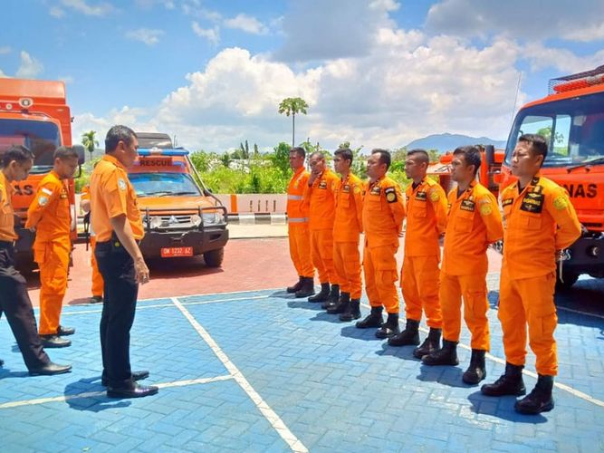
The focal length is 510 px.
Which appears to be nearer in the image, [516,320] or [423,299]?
[516,320]

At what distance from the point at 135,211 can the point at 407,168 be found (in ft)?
8.07

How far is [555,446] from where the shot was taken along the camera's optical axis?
309cm

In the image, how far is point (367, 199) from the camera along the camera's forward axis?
17.3ft

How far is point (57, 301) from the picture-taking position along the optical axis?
4910 millimetres

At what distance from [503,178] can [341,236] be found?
271 cm

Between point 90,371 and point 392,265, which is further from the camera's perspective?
point 392,265

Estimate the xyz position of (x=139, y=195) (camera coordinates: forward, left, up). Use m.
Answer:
(9.21, 2.96, 0.57)

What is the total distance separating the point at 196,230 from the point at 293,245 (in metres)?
2.21

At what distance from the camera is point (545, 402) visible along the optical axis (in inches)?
138

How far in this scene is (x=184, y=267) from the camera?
31.3 ft

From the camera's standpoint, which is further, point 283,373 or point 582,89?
point 582,89

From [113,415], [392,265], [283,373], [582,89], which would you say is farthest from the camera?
[582,89]

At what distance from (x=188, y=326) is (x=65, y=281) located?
4.50 feet

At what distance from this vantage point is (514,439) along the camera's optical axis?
124 inches

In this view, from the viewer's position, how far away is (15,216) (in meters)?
6.83

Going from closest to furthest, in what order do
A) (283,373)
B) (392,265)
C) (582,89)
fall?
(283,373), (392,265), (582,89)

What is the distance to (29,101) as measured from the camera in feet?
25.8

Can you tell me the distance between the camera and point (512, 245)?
11.9 ft

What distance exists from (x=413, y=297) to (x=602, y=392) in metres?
1.69

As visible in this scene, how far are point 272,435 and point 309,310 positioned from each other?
124 inches

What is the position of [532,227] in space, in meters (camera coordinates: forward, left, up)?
(3.53, -1.59, -0.01)

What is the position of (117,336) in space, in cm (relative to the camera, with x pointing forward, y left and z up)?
(369, 135, -80)
